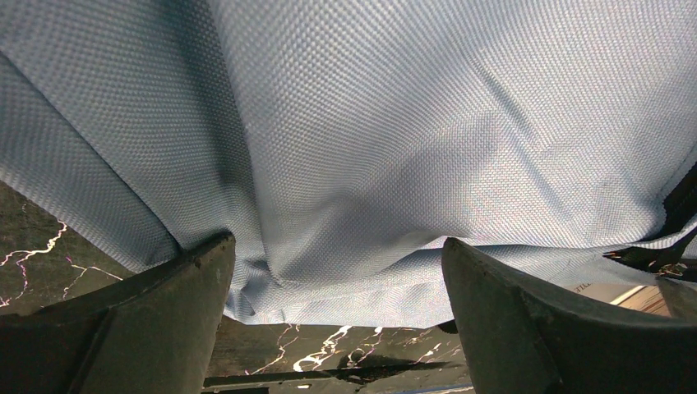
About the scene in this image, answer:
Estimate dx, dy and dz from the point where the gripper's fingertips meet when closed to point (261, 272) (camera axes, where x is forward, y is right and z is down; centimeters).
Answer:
(0.7, -3.3, 1.4)

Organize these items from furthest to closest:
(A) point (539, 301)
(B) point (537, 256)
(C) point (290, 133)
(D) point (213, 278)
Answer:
(B) point (537, 256) → (D) point (213, 278) → (C) point (290, 133) → (A) point (539, 301)

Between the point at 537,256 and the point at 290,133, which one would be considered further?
the point at 537,256

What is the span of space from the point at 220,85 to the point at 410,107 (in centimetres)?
5.3

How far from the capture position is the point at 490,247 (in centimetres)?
16.2

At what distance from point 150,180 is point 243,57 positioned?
4.9 cm

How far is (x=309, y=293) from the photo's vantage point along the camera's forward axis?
16.2 centimetres

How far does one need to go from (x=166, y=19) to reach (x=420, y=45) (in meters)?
0.061

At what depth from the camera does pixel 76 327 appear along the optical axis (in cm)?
6.1

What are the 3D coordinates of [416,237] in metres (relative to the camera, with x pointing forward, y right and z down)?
(0.142, 0.030, 0.015)

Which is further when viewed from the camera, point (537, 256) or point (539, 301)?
point (537, 256)

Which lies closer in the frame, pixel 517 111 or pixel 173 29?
pixel 173 29

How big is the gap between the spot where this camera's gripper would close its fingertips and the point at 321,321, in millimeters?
61

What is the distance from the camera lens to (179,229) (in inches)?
4.83

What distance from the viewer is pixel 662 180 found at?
14.4 cm

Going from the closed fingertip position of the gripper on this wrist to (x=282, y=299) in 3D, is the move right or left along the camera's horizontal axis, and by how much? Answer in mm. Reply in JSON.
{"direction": "left", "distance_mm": 25}

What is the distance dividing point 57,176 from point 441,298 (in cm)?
16.9

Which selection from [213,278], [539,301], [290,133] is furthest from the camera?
[213,278]

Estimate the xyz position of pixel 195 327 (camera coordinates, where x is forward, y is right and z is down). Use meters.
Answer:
(0.110, -0.046, 0.040)

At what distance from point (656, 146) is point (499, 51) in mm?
86

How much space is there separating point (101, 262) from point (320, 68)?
0.465ft

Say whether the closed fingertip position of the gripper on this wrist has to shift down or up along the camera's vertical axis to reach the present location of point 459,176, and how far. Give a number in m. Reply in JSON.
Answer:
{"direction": "up", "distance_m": 0.026}

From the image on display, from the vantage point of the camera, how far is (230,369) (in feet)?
0.899

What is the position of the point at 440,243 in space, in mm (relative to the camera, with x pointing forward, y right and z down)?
(155, 43, 19)

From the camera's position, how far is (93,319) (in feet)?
0.215

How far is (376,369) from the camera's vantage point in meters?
0.356

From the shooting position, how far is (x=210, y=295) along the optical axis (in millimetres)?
123
